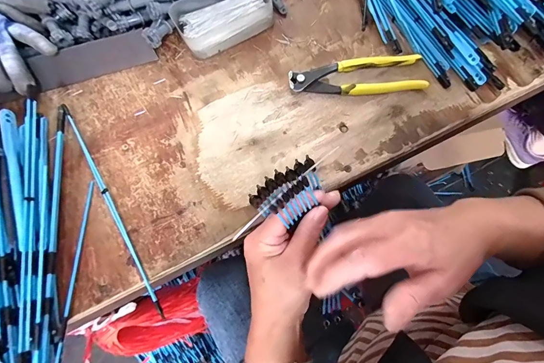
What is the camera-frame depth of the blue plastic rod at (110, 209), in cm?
32.3
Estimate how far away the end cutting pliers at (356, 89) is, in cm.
37.5
